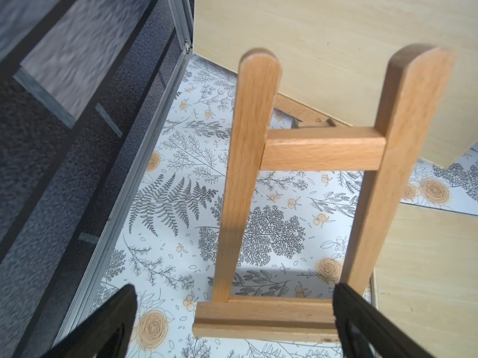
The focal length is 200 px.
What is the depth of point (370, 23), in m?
0.241
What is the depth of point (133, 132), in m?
0.404
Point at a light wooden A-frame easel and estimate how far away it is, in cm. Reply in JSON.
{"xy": [379, 149], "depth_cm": 10.3}
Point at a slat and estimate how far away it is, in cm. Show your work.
Location: (335, 148)
Opposite edges: (264, 149), (384, 148)
Apparent size = √((384 - 264)² + (149 - 148)²) = 120 px
True size ≈ 6.0 cm
Distance from the camera = focal length × true size / apparent size = 200 × 6.0 / 120 = 10.0 cm
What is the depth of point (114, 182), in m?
0.371
